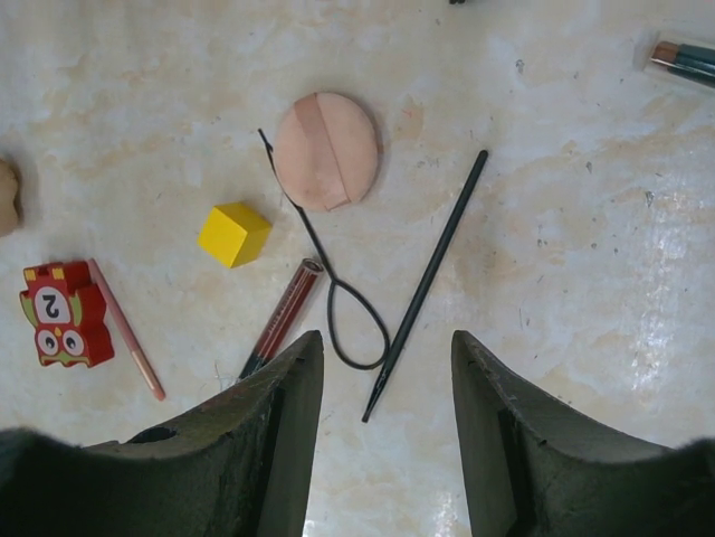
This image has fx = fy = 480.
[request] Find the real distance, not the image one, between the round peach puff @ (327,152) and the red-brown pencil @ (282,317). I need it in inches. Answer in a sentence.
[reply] The distance of the round peach puff @ (327,152) from the red-brown pencil @ (282,317) is about 3.8 inches.
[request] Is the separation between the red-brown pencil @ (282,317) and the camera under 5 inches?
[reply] No
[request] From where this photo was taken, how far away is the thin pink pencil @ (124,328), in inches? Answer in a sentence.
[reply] From the lens, the thin pink pencil @ (124,328) is about 13.3 inches away.
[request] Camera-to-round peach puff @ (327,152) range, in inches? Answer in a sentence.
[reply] The scene depth at the round peach puff @ (327,152) is 9.8 inches.
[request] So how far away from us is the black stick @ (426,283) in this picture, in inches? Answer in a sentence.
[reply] The distance between the camera and the black stick @ (426,283) comes out to 9.9 inches.
